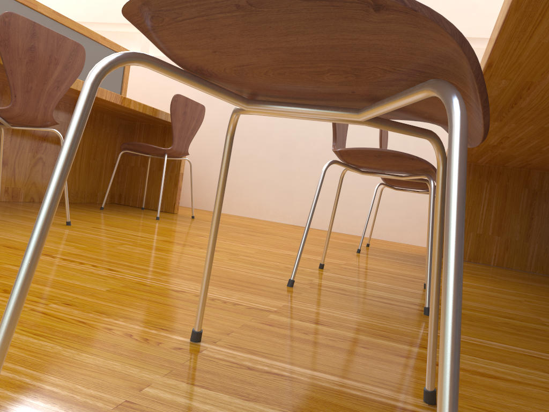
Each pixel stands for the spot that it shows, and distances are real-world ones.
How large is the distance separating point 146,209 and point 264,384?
260 cm

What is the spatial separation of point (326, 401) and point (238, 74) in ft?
1.38

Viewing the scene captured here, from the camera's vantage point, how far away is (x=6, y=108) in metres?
1.55

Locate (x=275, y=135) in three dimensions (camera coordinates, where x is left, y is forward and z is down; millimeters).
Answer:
(-10, 3662, -539)

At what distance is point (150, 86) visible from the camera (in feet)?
13.1

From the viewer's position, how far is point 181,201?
12.8 feet

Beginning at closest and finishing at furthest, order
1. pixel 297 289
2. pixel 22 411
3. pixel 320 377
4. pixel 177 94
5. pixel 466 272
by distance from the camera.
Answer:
1. pixel 22 411
2. pixel 320 377
3. pixel 297 289
4. pixel 466 272
5. pixel 177 94

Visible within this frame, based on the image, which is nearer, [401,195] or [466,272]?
[466,272]

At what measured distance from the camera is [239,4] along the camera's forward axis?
0.33 m

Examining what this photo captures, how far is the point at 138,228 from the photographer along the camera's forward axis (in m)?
2.05

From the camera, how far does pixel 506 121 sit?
1436 mm

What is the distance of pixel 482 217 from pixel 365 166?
1.64 m

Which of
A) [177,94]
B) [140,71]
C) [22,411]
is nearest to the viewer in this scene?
[22,411]

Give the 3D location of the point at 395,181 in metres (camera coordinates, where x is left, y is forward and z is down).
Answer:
(-0.60, 2.34, -0.12)

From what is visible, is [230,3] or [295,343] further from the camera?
[295,343]

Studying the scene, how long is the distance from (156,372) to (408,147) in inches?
119

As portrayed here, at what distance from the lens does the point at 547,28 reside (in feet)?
2.37

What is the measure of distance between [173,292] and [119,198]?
2.30 meters

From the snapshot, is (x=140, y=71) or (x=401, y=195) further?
(x=140, y=71)

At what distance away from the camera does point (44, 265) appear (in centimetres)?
113

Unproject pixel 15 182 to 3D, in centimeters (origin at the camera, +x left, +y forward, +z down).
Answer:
(131, 239, -12)

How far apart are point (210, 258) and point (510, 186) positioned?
93.9 inches

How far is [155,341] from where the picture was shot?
732 millimetres
